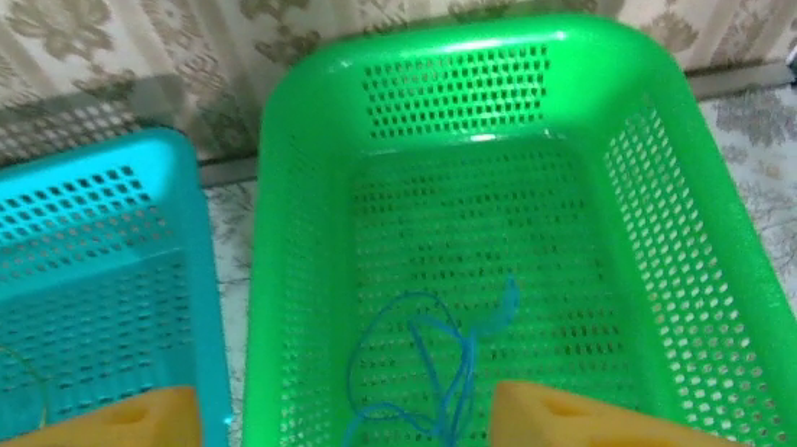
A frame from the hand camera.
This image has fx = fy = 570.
[INFO] the green basket at column 696, row 242 forward offset from the fingertips along the gripper's axis (cm): 20.1
[INFO] lateral gap from the jaws to the green basket at column 696, row 242 (cm): right 20.0
[INFO] end effector approach offset of the teal basket at column 75, row 271 (cm): 31.1
[INFO] gripper lateral delta to the teal basket at column 75, row 271 (cm): left 20.8
